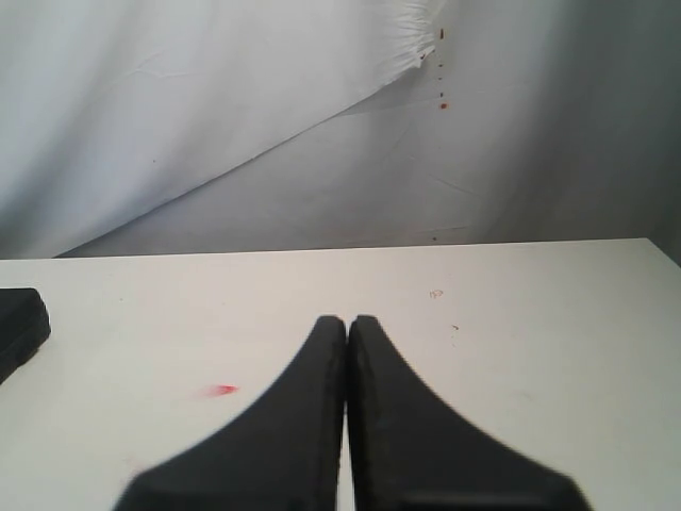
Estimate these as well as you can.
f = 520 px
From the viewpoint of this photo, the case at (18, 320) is 49.3 cm away.
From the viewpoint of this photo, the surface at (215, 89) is 85.4 cm away.
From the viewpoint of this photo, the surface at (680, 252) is 95.0 cm away.
